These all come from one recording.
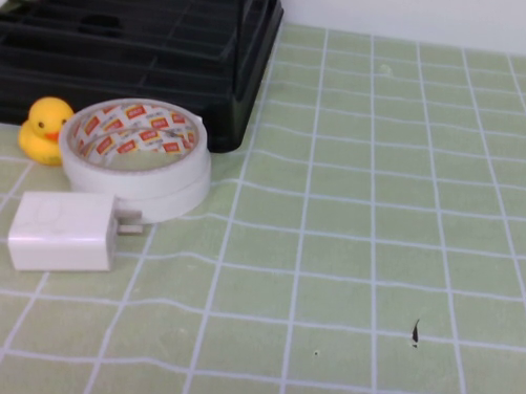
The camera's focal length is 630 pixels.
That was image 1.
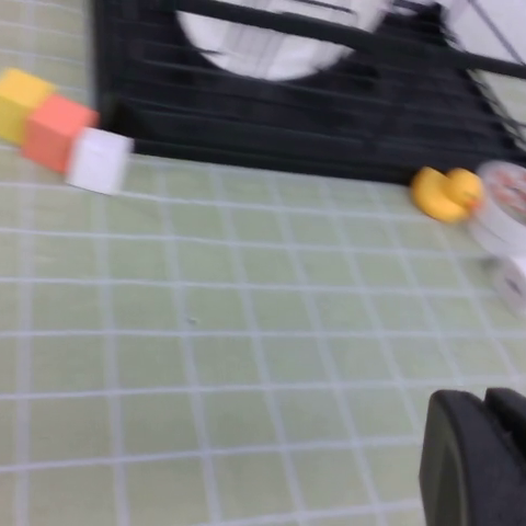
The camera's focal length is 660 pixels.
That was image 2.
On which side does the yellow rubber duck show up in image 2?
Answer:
right
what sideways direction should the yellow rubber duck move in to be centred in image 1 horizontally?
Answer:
right
